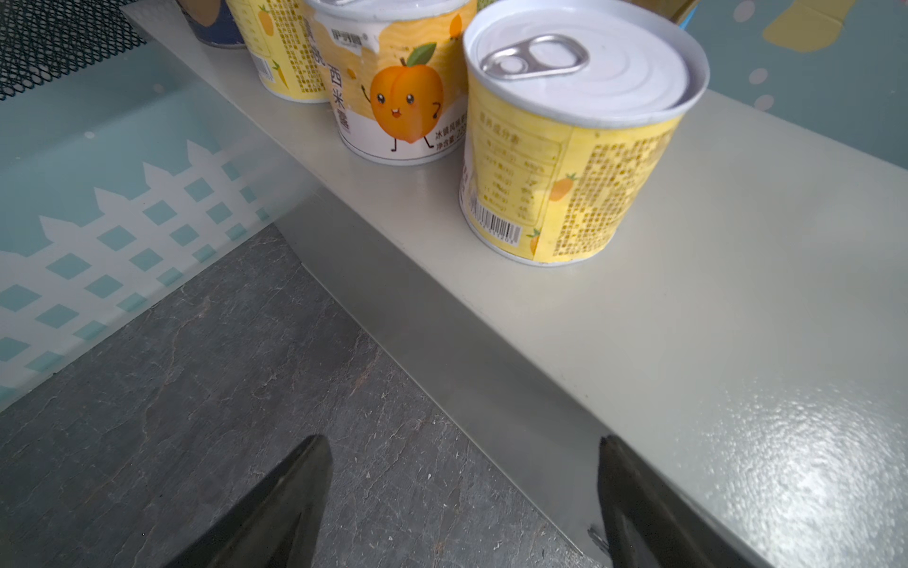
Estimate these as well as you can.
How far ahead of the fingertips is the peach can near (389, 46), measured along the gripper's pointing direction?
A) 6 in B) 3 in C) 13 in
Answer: B
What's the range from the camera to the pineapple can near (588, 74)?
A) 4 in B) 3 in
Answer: A
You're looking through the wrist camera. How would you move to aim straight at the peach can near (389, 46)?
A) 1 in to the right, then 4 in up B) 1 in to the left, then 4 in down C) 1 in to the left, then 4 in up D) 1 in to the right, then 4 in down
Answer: C
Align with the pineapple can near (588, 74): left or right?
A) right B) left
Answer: A
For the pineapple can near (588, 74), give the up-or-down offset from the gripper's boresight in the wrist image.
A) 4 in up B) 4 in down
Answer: A
